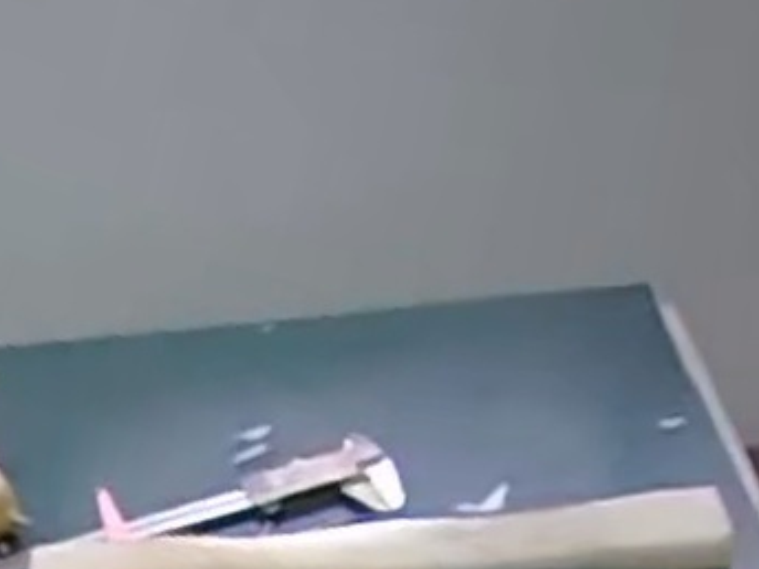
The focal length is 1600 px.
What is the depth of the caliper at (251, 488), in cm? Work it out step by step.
Edge pixels: (95, 503), (395, 471)
Real size ≈ 14.7 cm
Size in the image = √((395 - 95)² + (503 - 471)²) = 302 px
Distance from the camera = focal length × real size / size in the image = 1600 × 14.7 / 302 = 77.9 cm
